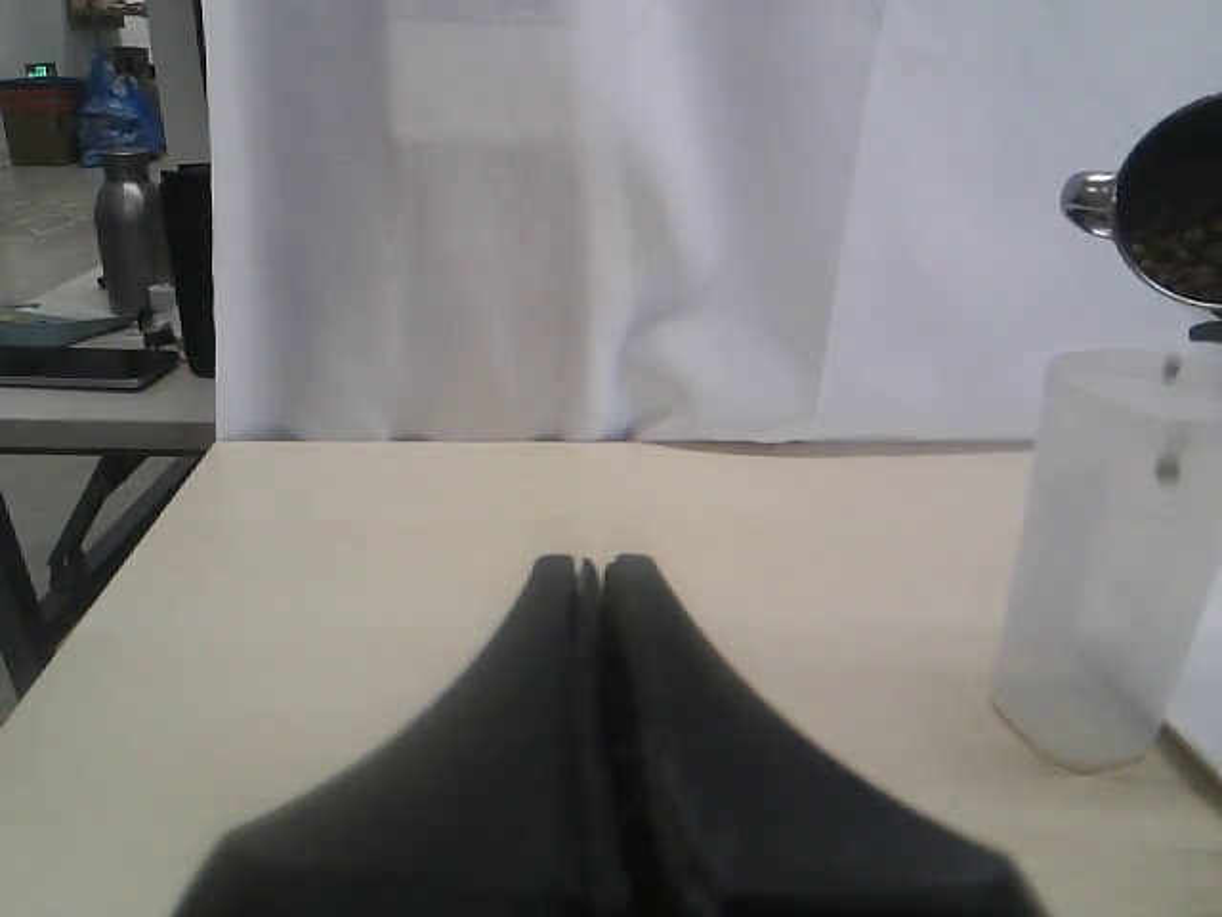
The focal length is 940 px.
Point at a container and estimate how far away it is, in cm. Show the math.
Pixel: (1117, 558)
Edges: (1080, 771), (1155, 353)
Size in pixels = √((1155 − 1080)² + (771 − 353)²) = 425 px
True size ≈ 17.3 cm
Distance = focal length × true size ÷ size in pixels = 940 × 17.3 ÷ 425 = 38.3 cm
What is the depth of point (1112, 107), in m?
0.61
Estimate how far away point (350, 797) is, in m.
0.06
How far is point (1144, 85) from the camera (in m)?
0.60
